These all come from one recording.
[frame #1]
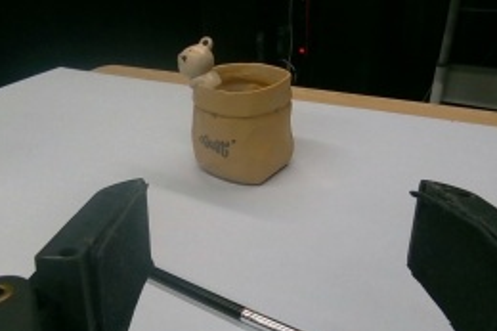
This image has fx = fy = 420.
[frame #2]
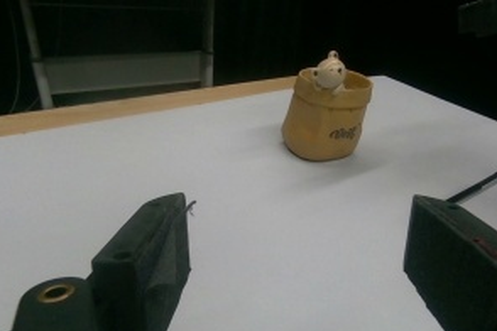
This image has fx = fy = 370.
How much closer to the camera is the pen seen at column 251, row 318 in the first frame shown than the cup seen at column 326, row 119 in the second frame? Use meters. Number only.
0.139
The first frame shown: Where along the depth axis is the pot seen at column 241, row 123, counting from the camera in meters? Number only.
0.301
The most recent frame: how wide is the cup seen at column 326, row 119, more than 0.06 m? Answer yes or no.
yes
